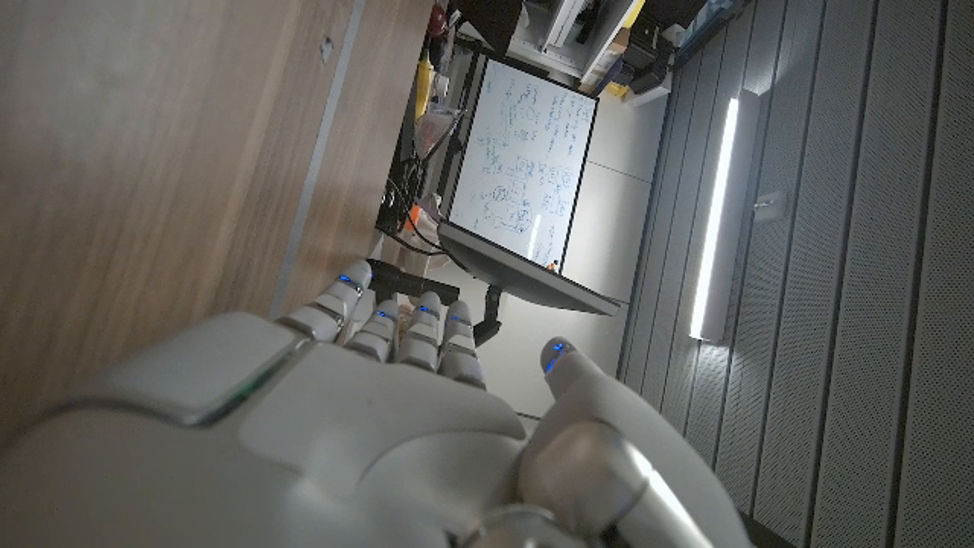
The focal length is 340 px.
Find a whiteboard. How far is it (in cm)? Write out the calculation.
Pixel: (515, 192)
Edges: (466, 150), (579, 178)
Apparent size = sqrt((579 - 466)**2 + (178 - 150)**2) = 116 px
Real size ~ 76.3 cm
Distance from the camera = focal length * real size / apparent size = 340 * 76.3 / 116 = 223.6 cm
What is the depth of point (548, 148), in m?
2.20
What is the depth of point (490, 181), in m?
2.12
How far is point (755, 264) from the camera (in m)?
1.60
